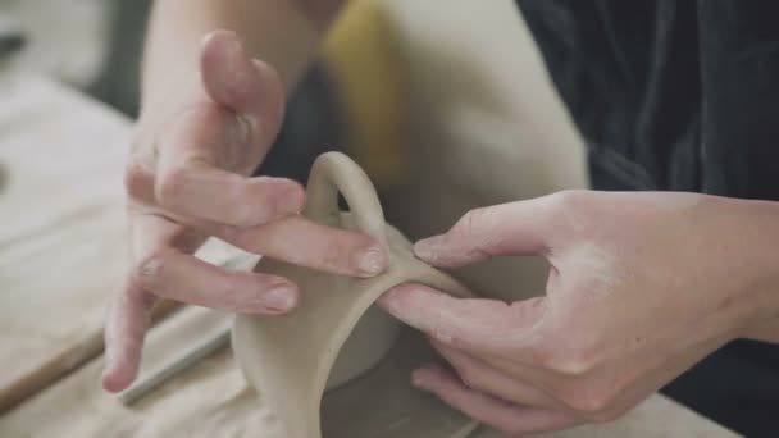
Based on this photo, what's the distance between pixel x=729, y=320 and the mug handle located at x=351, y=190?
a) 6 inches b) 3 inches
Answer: a
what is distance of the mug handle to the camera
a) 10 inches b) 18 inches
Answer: b
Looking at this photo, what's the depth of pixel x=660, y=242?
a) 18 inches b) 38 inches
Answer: a
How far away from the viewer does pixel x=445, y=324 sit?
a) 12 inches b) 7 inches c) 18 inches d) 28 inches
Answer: c
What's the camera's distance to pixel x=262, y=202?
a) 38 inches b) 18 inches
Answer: b
